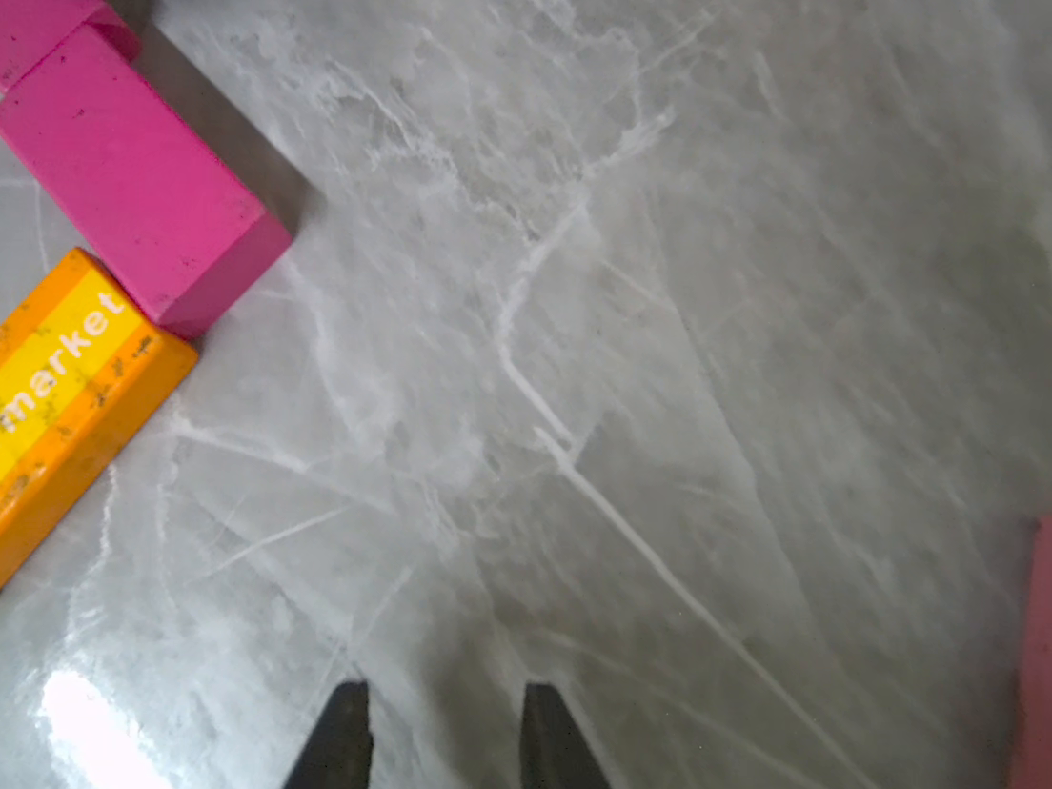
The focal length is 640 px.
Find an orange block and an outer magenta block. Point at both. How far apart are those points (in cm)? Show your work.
Orange block: at (8, 445), depth ≈ 11.6 cm
Outer magenta block: at (160, 207), depth ≈ 12.3 cm
Offset across the image ≈ 4.8 cm
Depth offset = 12.3 - 11.6 = 0.7 cm
Straight-line distance = sqrt(offset across the image^2 + depth offset^2) = sqrt(4.8^2 + 0.7^2) = 4.9 cm
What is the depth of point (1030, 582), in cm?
10.6
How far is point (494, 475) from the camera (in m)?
0.120
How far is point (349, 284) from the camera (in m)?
0.131
